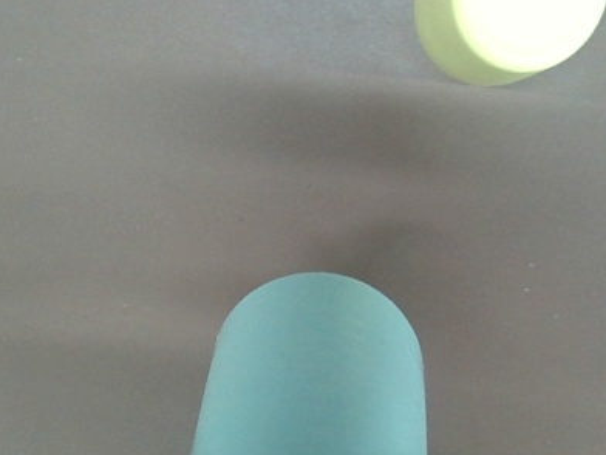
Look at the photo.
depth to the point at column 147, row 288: 36.2 cm
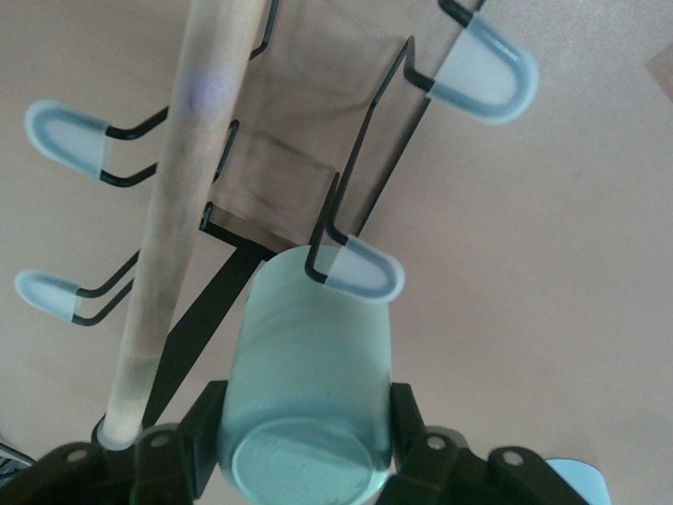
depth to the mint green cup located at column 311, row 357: 13.3 cm
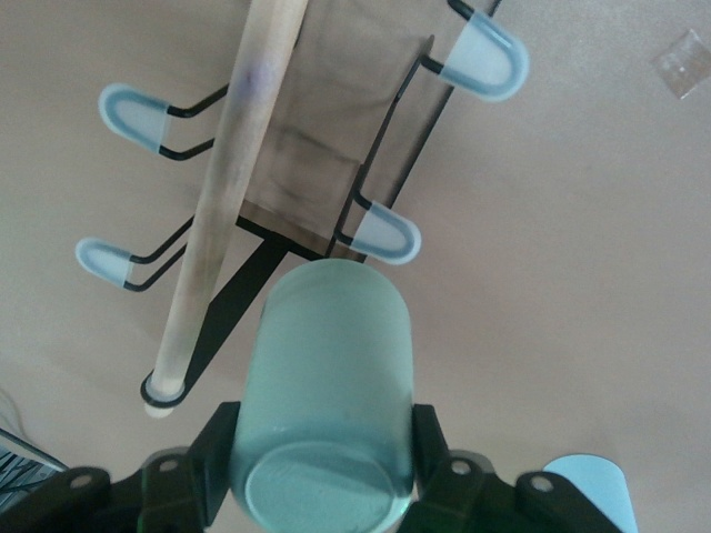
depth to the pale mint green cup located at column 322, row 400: 12.6 cm
